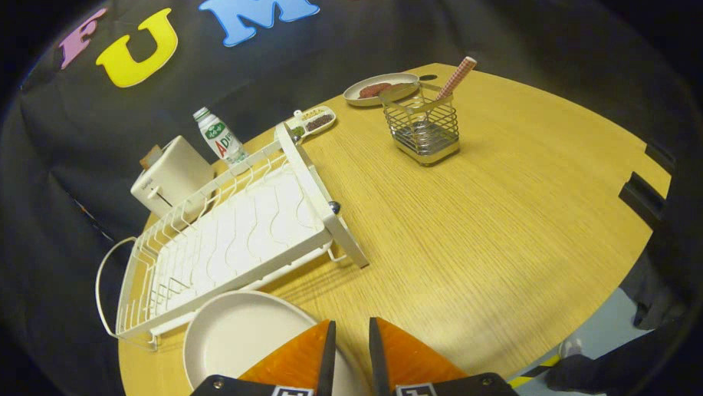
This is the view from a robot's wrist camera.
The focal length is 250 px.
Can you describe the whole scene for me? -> A light wooden table holds a white dish rack, a wire basket, a bottle, a white toaster-like appliance and a few dishes. Dark fabric hangs behind it with colourful letters on it. A gripper with orange fingers is at the bottom of the view.
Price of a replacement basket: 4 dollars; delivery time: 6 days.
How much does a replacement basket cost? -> 4 dollars
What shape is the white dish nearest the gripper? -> Round and shallow
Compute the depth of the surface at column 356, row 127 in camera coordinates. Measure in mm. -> ~498 millimetres
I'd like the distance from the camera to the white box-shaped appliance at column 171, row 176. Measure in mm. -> ~395 millimetres
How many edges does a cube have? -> A cube has twelve edges.
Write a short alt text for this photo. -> A robot gripper with orange fingers reaches over a wooden table holding a white dish rack and other kitchen items.
